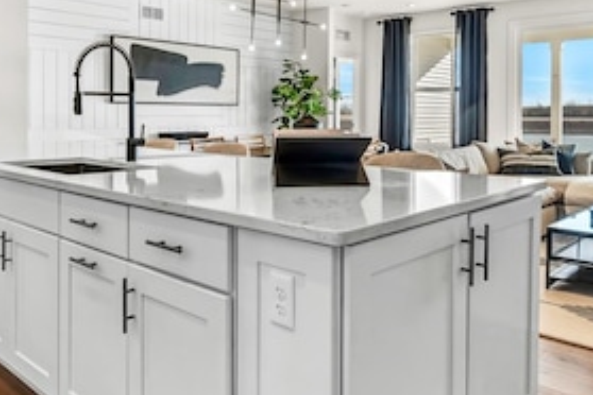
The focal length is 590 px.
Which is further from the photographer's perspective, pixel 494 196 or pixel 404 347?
pixel 494 196

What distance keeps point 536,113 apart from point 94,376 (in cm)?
708

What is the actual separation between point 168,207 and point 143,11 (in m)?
5.54

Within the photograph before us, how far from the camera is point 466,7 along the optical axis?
7.91m

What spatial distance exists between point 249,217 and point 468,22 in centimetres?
742

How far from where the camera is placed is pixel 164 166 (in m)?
2.54

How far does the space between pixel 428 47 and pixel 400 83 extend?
0.69 m

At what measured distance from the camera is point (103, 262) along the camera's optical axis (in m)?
1.82

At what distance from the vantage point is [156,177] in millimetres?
2130

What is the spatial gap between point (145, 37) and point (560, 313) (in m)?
5.11

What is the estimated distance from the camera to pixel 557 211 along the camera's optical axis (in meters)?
5.42

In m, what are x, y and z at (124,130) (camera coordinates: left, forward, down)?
(1.88, 6.48, -0.76)

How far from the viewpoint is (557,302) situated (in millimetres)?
3517

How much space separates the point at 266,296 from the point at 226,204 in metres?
0.26

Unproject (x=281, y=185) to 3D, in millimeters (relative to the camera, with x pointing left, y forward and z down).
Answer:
(46, 1853, -44)

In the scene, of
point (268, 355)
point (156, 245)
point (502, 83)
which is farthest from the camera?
point (502, 83)

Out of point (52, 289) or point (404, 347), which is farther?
point (52, 289)

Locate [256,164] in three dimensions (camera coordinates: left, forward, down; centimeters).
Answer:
(18, 258, -15)

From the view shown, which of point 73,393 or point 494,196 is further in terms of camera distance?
point 73,393

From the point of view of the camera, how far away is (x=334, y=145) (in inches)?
74.3

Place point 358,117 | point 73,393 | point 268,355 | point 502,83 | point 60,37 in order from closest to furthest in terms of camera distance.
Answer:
point 268,355
point 73,393
point 60,37
point 502,83
point 358,117

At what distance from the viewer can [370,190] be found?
5.88ft

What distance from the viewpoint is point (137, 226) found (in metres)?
1.68
